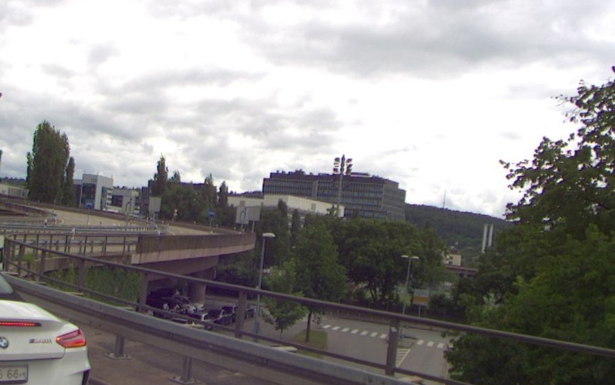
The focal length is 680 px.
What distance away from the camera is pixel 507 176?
60.4ft

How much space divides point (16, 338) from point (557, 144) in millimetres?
14428

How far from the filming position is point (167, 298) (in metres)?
68.8

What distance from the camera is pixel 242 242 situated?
6201cm

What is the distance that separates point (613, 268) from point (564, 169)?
260cm

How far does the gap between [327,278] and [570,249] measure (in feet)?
135

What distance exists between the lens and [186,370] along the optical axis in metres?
7.26

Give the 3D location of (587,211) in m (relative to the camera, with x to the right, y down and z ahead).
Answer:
(6.60, 0.51, 17.77)

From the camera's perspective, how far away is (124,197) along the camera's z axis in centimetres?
6455

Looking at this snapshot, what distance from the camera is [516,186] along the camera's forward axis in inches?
715

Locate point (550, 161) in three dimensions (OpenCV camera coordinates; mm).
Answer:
(5388, -614, 16773)

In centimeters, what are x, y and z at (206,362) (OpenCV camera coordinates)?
(-100, 162, 663)

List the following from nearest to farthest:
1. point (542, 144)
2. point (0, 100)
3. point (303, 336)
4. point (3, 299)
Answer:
point (3, 299) → point (0, 100) → point (542, 144) → point (303, 336)

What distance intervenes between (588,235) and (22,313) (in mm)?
13263

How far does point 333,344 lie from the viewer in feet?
197

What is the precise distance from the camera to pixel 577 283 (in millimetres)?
16524

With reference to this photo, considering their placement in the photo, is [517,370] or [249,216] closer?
[517,370]

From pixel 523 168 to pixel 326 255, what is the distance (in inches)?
1532

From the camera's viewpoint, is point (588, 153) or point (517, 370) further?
point (588, 153)

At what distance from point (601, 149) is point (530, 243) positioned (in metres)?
2.79

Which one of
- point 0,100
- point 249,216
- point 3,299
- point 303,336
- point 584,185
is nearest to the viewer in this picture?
point 3,299

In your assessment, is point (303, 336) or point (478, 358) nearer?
point (478, 358)

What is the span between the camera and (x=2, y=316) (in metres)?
4.11
